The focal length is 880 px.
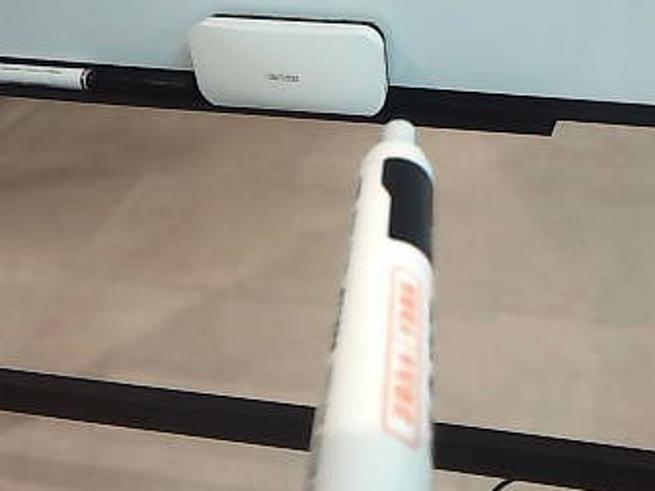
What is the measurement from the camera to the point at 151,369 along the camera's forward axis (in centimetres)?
140.5

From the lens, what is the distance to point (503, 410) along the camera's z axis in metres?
1.236

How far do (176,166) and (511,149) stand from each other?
68.3 centimetres

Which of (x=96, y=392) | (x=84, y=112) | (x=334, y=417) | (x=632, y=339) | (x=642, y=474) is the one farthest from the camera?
(x=84, y=112)

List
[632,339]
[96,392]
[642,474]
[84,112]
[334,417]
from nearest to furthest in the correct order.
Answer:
[334,417], [642,474], [96,392], [632,339], [84,112]

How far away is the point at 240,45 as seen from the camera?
0.573m

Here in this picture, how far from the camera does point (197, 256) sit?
161.1cm

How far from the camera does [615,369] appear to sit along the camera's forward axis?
4.137 feet

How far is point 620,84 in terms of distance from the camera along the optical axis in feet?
1.737

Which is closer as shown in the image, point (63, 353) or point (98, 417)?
point (98, 417)

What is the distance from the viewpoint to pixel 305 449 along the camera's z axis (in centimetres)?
83.9

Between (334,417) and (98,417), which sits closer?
(334,417)

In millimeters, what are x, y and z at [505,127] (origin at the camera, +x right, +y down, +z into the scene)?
(114, -76, 558)

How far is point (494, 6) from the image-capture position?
0.526m

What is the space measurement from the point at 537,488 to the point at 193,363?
0.556 meters

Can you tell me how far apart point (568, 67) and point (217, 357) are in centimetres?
96.6

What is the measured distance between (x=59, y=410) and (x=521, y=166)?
1.054 metres

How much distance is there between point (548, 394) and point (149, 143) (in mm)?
1074

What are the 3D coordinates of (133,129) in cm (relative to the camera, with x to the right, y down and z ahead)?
(-41.9, -25.6, 200.4)

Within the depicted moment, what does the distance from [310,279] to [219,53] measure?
37.46 inches

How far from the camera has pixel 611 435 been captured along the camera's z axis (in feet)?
3.850

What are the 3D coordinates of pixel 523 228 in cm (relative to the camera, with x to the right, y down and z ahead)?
(34.6, -2.8, 154.6)

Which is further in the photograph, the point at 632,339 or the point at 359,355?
the point at 632,339
